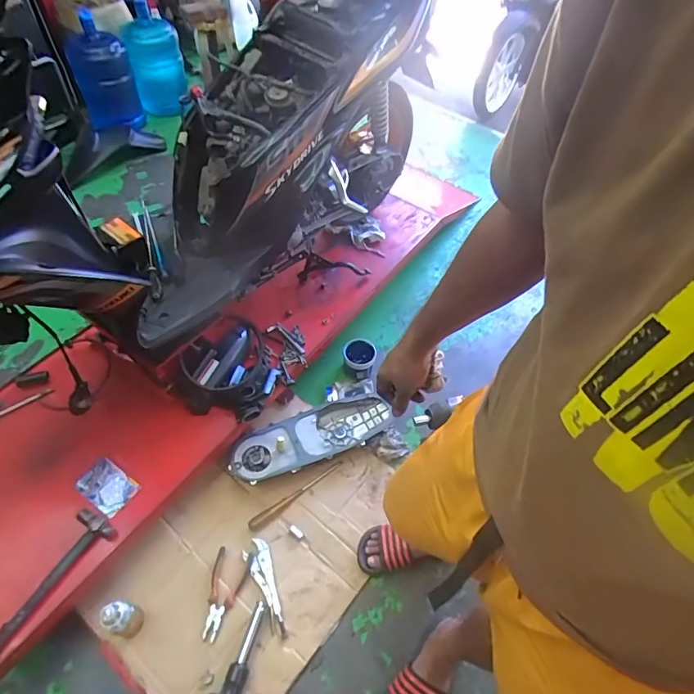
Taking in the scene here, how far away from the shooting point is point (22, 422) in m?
1.26

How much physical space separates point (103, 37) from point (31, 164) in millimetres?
1563

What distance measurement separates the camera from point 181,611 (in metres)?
1.13

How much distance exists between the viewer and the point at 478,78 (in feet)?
7.79

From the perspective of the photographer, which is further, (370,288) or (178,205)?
(370,288)

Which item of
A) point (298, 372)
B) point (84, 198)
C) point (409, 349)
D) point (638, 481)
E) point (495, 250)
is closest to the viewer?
point (638, 481)

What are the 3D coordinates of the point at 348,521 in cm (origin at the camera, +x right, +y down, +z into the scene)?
(0.3, 48.5, 129.4)

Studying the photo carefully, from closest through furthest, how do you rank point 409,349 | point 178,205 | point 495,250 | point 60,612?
point 495,250 < point 409,349 < point 60,612 < point 178,205

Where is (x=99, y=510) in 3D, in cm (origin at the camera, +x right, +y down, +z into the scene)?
(-59.9, 39.5, 112.7)

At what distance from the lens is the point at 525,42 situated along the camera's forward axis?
2.32 meters

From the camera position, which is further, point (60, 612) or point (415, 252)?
point (415, 252)

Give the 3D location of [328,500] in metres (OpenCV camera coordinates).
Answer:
(-0.052, 0.436, 1.323)

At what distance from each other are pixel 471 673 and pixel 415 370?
910mm

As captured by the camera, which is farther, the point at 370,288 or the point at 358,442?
the point at 370,288

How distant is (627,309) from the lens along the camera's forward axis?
22.3 centimetres

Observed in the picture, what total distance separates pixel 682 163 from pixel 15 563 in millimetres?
1378

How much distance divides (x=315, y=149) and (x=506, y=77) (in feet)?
5.97

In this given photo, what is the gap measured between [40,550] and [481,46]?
2667 mm

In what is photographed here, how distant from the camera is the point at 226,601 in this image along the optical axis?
3.758 ft

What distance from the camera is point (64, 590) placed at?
40.95 inches

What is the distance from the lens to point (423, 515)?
0.67 meters

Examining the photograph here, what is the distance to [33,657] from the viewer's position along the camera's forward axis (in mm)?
1103

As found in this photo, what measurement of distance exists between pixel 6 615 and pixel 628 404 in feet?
4.26
